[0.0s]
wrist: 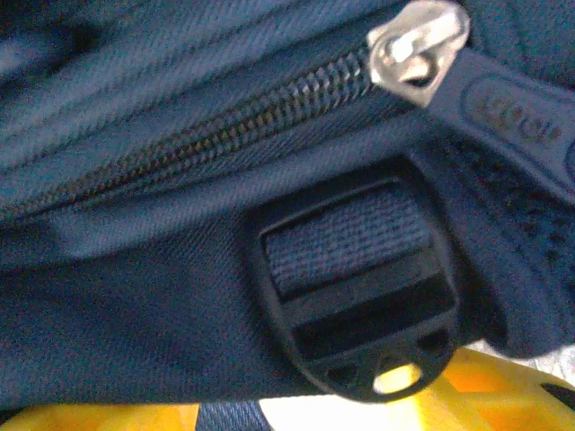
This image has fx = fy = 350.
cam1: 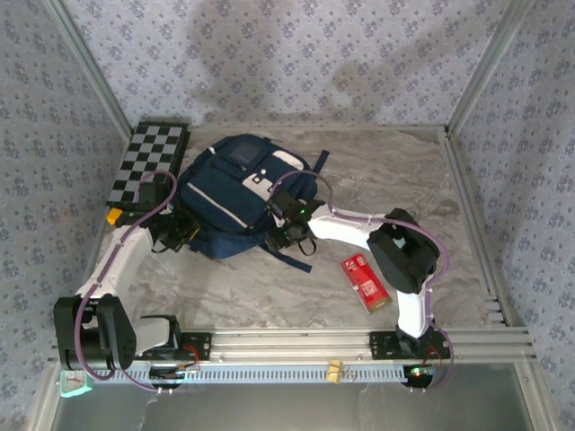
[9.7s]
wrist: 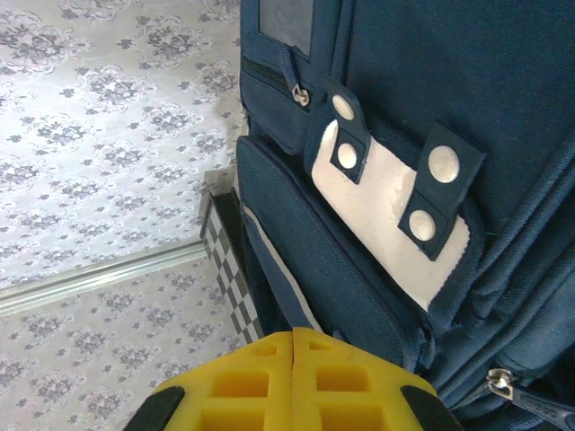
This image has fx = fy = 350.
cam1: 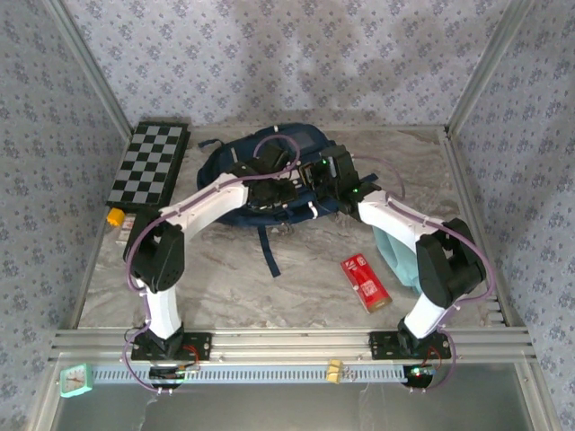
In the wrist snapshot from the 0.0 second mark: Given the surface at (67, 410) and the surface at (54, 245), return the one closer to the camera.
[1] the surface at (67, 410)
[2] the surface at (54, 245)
1
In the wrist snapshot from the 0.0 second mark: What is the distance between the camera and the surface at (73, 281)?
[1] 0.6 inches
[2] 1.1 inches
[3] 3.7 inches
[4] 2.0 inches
3
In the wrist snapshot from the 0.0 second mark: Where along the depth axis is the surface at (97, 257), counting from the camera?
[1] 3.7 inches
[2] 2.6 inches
1
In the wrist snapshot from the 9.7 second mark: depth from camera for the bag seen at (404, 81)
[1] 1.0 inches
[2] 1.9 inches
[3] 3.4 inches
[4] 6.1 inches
4
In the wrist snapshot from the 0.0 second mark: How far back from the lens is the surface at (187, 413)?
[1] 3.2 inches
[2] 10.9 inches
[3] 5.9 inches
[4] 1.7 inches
1
